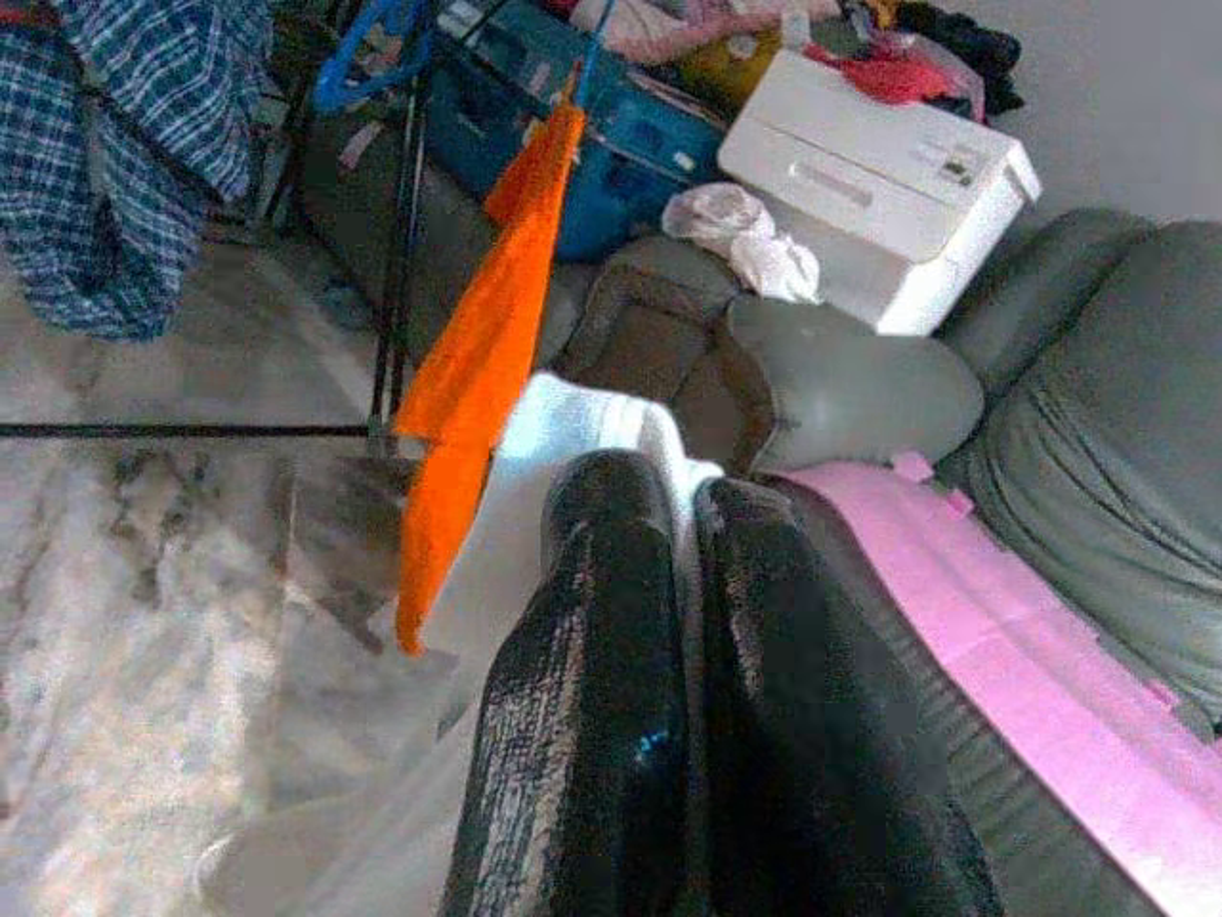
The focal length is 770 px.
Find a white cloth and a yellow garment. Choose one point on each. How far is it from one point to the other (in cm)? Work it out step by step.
White cloth: at (728, 220), depth ≈ 97.2 cm
Yellow garment: at (468, 383), depth ≈ 70.8 cm
Offset across the image ≈ 36.1 cm
Depth offset = 97.2 - 70.8 = 26.4 cm
Straight-line distance = sqrt(offset across the image^2 + depth offset^2) = sqrt(36.1^2 + 26.4^2) = 44.7 cm
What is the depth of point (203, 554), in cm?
91.5
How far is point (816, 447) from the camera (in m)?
0.898
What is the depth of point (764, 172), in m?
1.032
